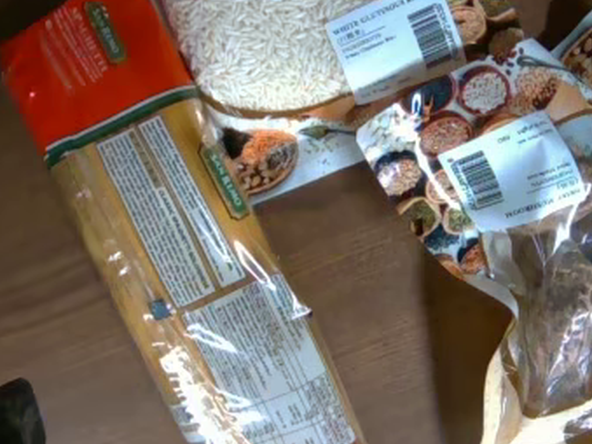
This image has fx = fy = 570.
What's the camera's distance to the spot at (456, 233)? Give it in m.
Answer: 0.23 m
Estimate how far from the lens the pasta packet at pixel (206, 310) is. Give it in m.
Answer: 0.24 m
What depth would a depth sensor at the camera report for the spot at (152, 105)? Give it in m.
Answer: 0.22 m
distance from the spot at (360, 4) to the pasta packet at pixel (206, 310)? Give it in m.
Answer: 0.14 m
